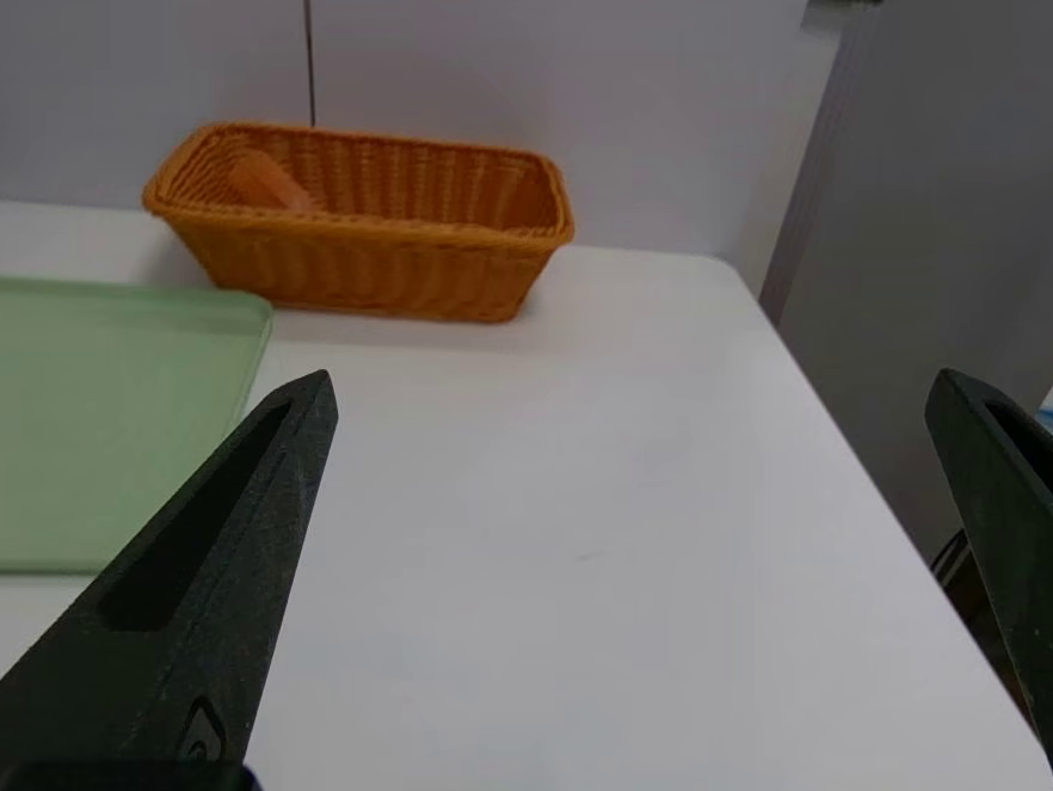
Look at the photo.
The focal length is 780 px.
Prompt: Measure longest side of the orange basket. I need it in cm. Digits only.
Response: 27.1

